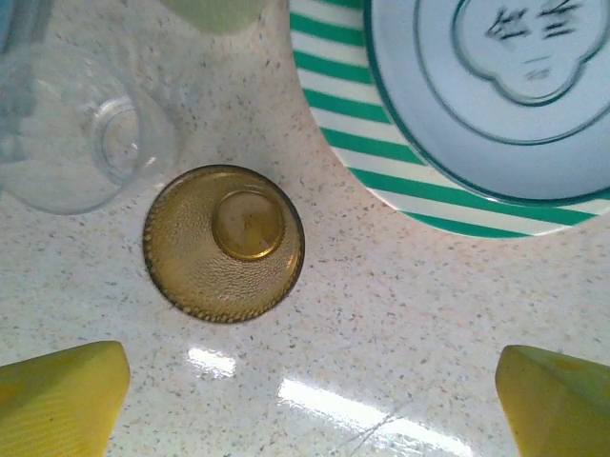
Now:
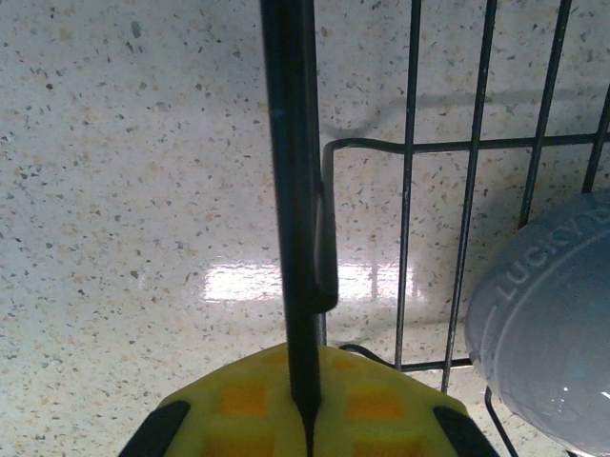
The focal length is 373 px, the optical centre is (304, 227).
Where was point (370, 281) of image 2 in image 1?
out of view
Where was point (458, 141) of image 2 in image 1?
out of view
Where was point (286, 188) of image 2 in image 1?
moved
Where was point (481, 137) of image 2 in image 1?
out of view
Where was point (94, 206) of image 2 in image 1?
[482, 426]
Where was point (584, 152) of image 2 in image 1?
out of view
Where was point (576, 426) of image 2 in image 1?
out of view
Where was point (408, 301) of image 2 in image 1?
out of view
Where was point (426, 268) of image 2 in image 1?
out of view
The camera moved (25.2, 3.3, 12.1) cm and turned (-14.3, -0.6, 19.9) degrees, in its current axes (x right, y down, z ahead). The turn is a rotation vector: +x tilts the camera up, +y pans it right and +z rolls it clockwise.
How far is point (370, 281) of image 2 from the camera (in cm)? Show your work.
Same point in image 1: out of view, so can't triangulate
Depth: about 18.7 cm
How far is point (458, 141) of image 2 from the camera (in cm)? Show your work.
Same point in image 1: out of view, so can't triangulate
Depth: about 16.4 cm
